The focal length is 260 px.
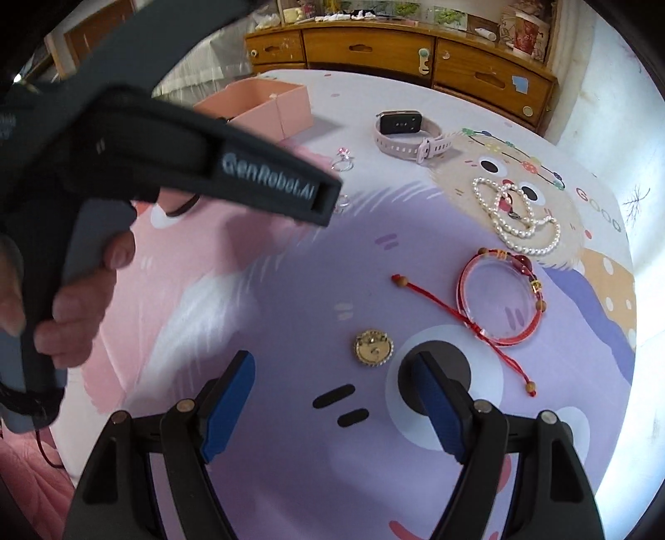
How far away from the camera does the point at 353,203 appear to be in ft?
0.562

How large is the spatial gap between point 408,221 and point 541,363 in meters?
0.127

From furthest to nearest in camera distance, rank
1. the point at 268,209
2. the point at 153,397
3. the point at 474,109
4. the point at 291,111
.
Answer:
the point at 474,109 → the point at 291,111 → the point at 153,397 → the point at 268,209

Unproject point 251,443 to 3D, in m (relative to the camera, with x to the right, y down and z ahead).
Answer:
(-0.043, 0.082, 0.109)

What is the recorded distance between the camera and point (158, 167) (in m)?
0.038

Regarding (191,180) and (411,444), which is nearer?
(191,180)

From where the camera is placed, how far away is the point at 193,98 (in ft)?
3.333

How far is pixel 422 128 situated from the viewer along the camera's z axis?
203mm

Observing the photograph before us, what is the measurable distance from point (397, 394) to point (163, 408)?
13.9cm

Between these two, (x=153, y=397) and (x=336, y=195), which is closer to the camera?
(x=336, y=195)

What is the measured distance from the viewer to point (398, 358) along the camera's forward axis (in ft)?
0.404

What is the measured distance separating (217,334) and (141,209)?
7.45 inches

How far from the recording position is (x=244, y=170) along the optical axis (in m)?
0.057

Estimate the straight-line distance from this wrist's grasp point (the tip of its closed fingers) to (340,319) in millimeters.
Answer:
20

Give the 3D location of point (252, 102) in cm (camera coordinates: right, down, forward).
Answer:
(-10.7, -24.1, 25.8)

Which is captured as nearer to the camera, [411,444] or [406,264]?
[411,444]

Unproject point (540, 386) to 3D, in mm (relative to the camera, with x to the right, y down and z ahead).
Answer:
(120, 59, 103)

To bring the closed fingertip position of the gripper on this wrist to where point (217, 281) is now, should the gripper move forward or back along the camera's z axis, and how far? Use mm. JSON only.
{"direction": "forward", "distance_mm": 25}

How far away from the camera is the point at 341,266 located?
0.150 metres

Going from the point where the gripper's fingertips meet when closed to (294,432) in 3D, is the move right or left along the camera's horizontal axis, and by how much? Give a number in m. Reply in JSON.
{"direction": "left", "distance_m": 0.021}

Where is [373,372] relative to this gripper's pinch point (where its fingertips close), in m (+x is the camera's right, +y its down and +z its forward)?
(0.019, 0.007, -0.008)

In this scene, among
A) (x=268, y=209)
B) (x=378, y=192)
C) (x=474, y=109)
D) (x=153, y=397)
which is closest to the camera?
(x=268, y=209)

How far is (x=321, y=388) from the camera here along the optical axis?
12.0 cm

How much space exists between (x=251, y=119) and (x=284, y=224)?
0.112m

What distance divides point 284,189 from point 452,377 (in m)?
0.116

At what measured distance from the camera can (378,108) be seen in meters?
0.239

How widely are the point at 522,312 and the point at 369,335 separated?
98 mm
